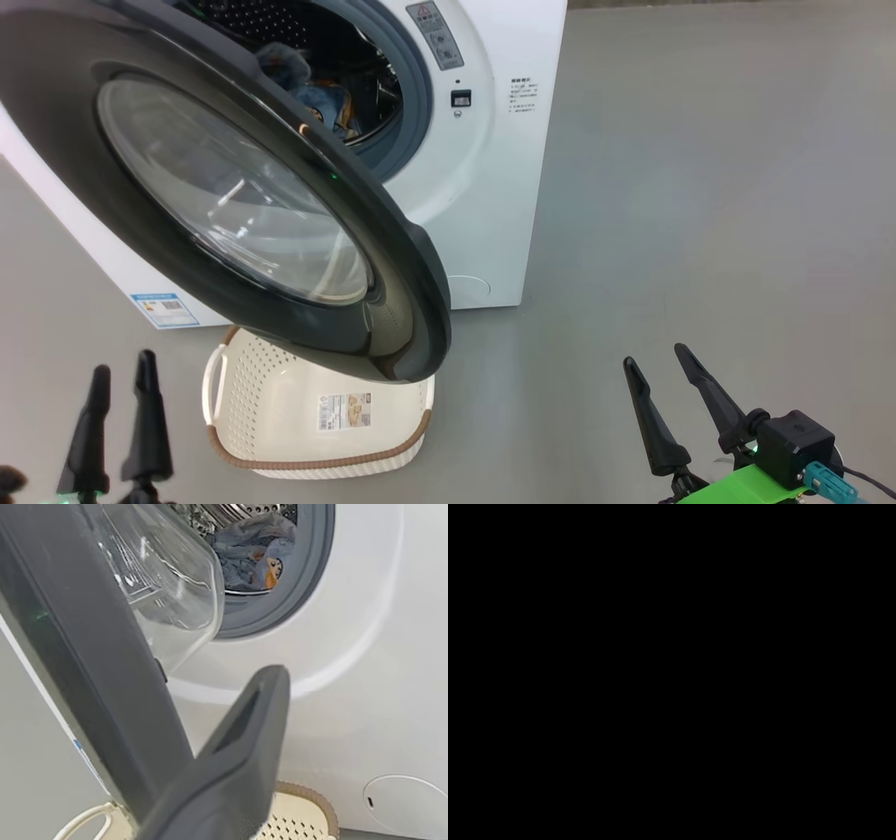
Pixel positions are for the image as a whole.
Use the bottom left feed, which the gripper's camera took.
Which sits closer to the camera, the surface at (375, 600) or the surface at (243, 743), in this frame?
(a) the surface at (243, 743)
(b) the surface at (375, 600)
a
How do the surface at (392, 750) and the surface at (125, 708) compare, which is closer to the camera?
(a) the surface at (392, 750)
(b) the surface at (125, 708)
b
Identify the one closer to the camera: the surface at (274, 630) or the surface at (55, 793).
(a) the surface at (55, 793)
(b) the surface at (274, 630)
b
